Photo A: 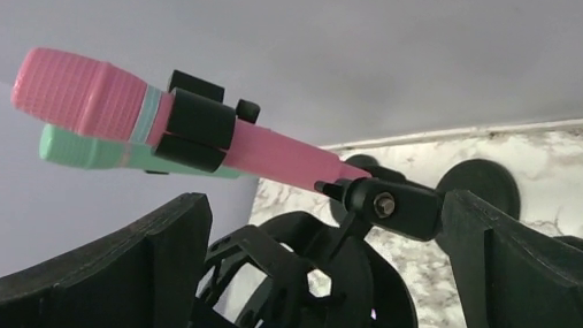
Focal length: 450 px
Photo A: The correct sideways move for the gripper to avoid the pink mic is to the right.
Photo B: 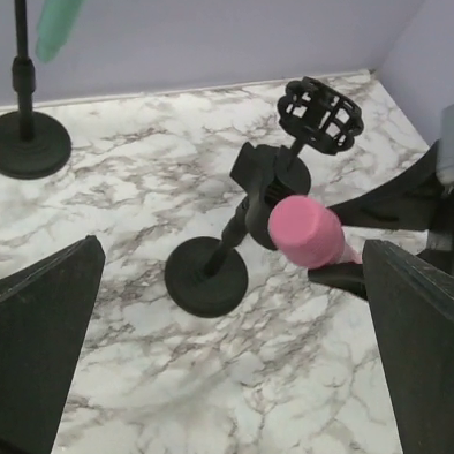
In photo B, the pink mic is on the right.
